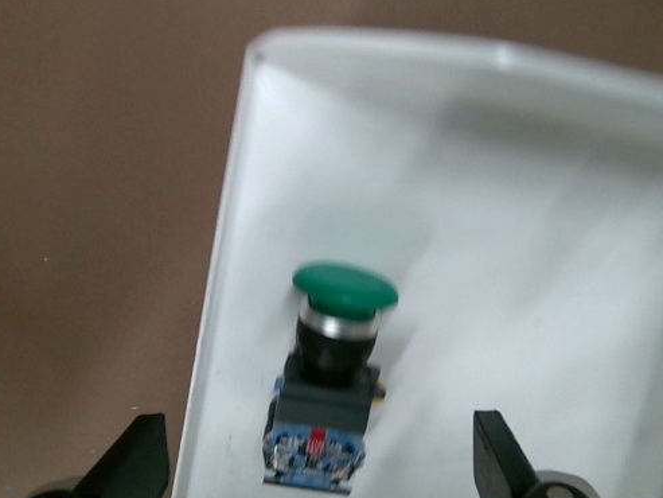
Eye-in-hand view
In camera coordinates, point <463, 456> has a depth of 0.286 m.
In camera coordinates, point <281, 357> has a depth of 0.271 m.
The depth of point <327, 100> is 0.245 m.
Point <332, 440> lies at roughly 0.238 m from the camera.
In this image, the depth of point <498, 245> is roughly 0.260 m.
